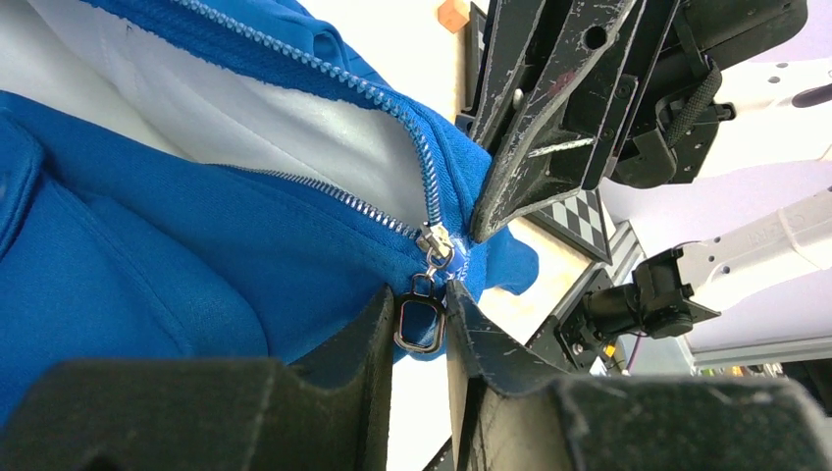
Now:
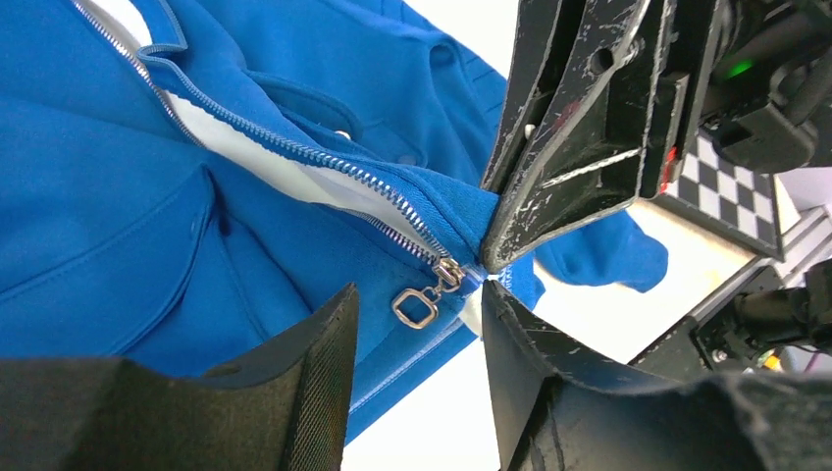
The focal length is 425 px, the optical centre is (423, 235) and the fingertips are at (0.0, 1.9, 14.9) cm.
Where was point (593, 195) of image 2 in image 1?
[545, 181]
